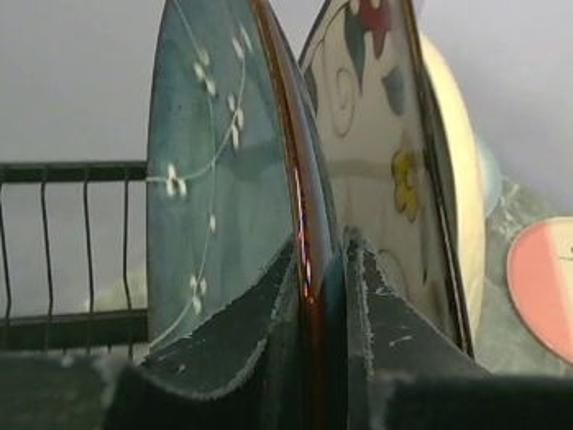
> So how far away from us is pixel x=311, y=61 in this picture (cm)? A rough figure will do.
35 cm.
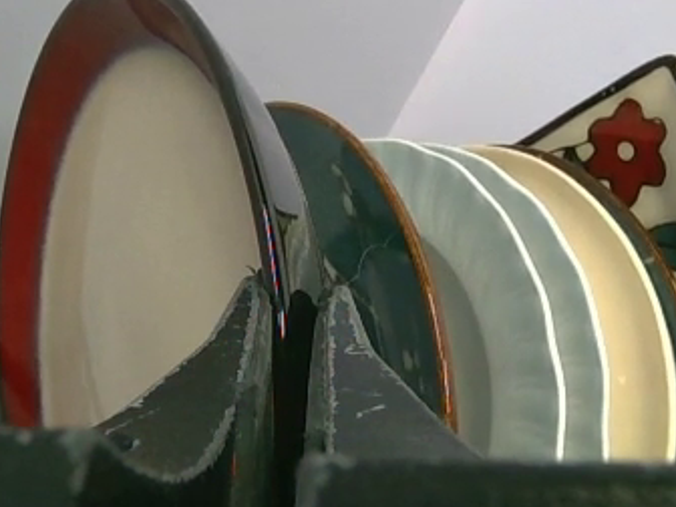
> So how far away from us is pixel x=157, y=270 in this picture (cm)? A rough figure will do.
21 cm.
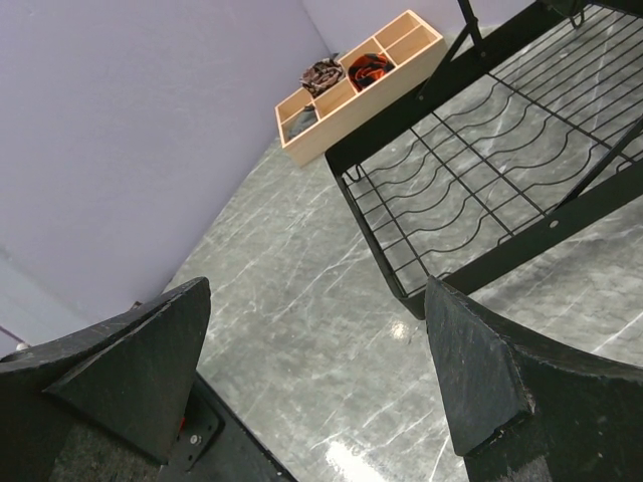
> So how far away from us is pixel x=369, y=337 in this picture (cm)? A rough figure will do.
45 cm.
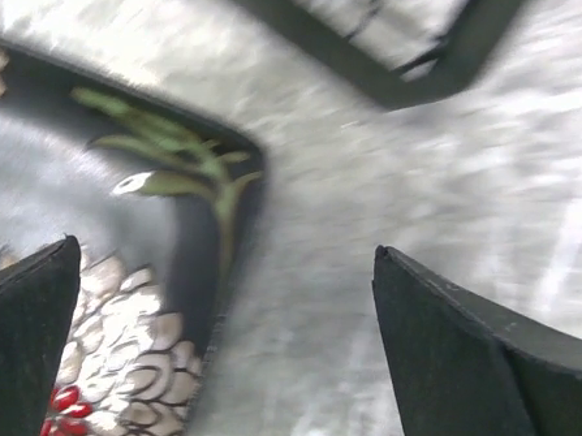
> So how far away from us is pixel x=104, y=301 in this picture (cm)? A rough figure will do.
21 cm.
